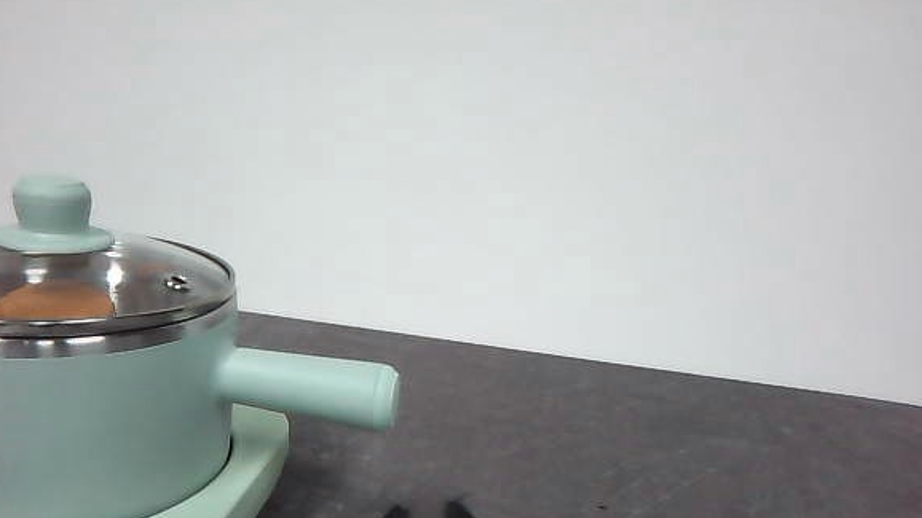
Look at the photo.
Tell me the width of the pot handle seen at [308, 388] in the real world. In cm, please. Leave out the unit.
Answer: 2.7
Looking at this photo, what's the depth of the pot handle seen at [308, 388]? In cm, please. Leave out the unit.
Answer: 32.4
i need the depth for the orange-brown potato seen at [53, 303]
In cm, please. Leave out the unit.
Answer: 27.7
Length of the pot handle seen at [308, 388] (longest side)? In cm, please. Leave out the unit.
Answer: 8.3
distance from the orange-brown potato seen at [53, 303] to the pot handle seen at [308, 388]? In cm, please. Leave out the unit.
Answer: 10.7
